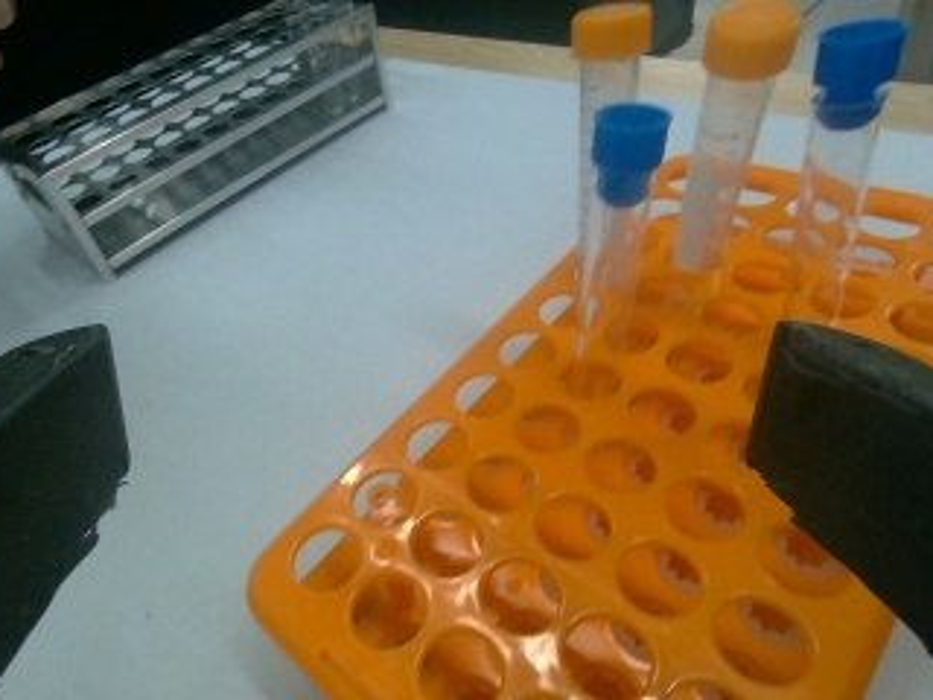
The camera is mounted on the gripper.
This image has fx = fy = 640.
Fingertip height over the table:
4.5in.
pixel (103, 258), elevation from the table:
0.6in.
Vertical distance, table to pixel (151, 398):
0.0in.
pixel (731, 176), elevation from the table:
3.5in.
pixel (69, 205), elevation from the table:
2.0in.
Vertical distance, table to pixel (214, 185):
0.7in.
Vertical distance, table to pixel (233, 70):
2.8in.
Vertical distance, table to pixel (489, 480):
1.9in.
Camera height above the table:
7.8in.
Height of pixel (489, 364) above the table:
2.0in.
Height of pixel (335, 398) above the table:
0.0in.
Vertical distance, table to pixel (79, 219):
1.6in.
